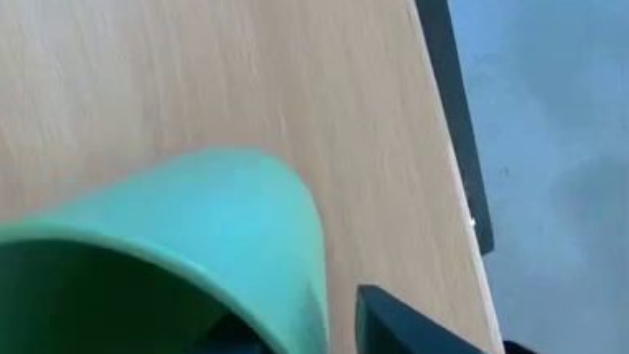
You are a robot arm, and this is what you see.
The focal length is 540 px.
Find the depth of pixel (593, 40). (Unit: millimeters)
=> approx. 1404 mm
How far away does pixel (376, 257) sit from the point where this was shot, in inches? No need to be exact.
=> approx. 9 in
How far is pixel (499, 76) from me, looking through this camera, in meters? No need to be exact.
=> approx. 1.35 m
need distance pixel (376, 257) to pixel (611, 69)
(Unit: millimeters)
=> approx. 1410 mm
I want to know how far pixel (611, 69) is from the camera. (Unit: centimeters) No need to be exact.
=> approx. 141 cm
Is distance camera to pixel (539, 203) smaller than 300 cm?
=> yes
